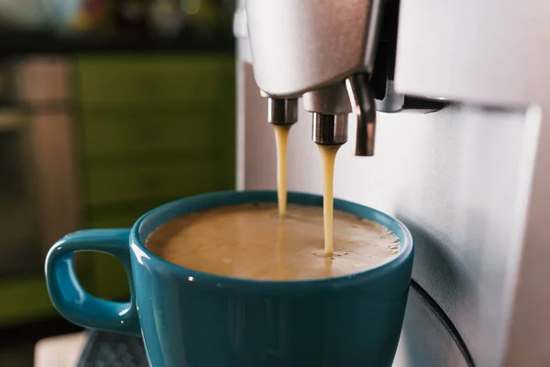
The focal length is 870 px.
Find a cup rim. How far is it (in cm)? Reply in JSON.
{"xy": [268, 283], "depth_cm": 28.2}
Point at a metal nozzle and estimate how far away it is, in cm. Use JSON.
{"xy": [362, 113], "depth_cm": 28.5}
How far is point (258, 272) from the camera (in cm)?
32.0
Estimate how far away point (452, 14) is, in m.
0.26
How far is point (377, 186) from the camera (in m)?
0.36
